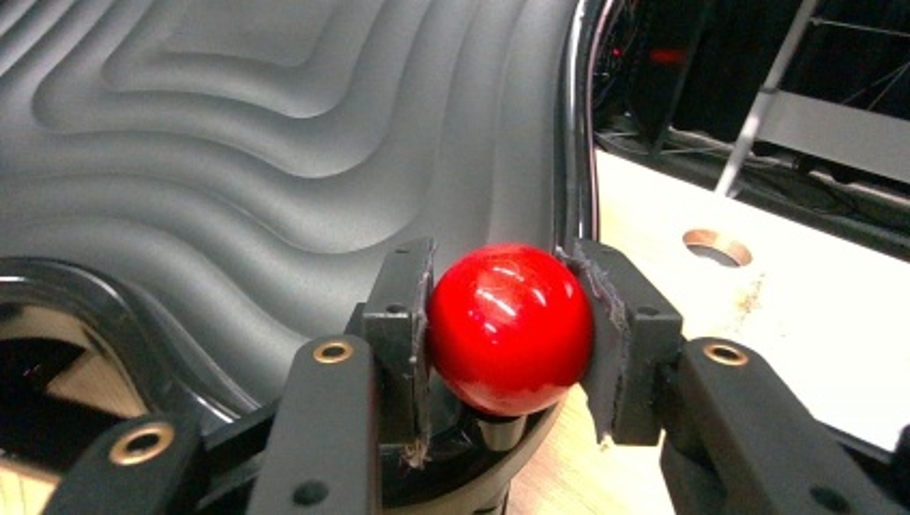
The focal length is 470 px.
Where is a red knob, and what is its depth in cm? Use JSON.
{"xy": [511, 327], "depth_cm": 8.3}
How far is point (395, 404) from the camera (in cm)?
7.8
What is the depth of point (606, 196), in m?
0.406
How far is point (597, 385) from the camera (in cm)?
8.6
